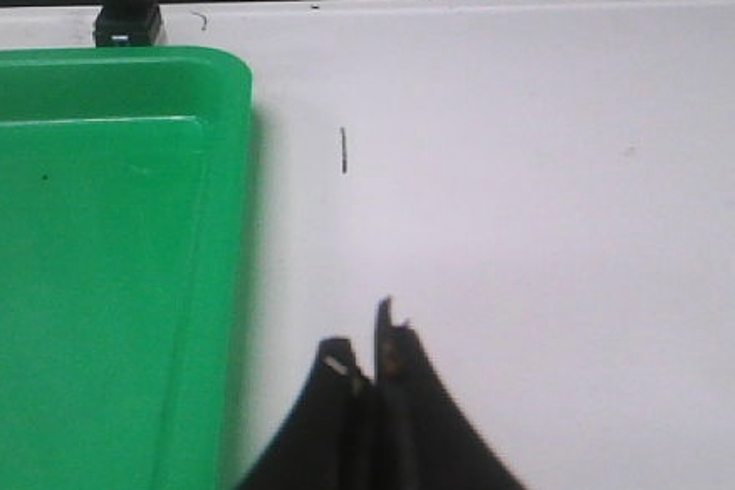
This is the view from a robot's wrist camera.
Taken left-right from the claw, the green tray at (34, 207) is located fourteen centimetres left.
The forward distance from the fingertips along the approach axis to the green tray is twenty-three centimetres.
